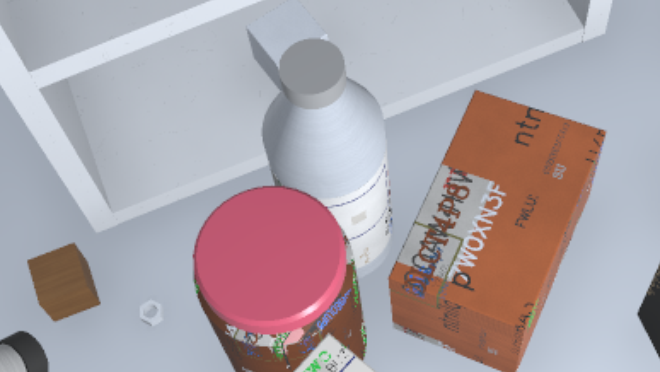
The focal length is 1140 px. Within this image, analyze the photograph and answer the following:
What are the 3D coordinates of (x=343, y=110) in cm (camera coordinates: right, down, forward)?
(0.6, -3.5, 53.6)

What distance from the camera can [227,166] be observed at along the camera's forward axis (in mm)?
694

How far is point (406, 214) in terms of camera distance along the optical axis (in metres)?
0.687

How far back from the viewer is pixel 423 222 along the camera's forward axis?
598mm

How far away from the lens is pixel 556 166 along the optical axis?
1.988 ft

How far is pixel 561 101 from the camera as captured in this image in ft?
2.336

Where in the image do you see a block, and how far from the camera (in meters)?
(63, 282), 0.652 meters

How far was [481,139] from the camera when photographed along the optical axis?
24.28 inches

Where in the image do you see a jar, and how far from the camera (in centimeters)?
(277, 284), 52.9 centimeters

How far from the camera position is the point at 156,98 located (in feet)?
2.366

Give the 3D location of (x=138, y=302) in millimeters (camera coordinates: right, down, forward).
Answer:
(-114, 70, 675)

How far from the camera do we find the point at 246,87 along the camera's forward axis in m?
0.718
